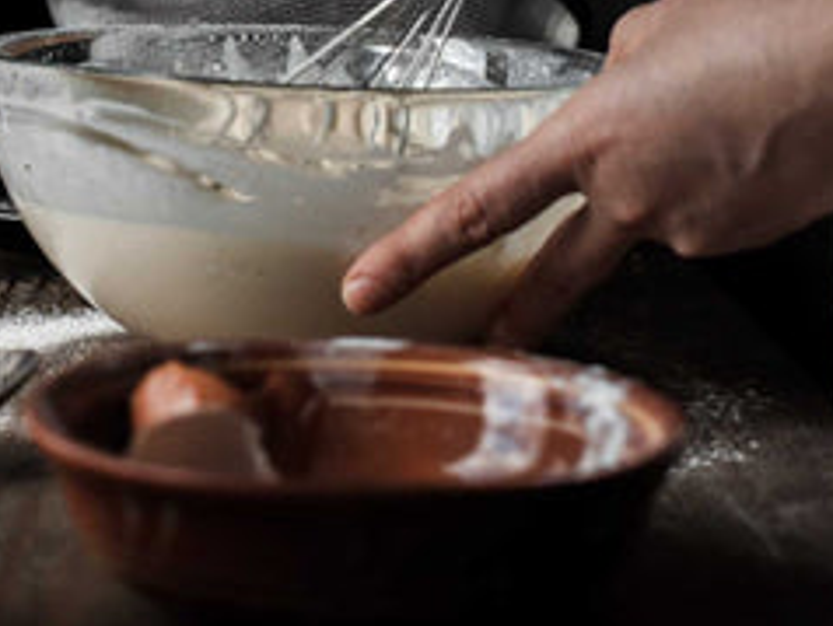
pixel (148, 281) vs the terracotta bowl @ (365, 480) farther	Pixel (148, 281).
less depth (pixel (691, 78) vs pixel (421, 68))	Pixel (691, 78).
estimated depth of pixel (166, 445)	0.939 metres.
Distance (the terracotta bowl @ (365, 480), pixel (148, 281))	0.191 metres.
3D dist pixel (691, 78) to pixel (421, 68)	0.232 metres.
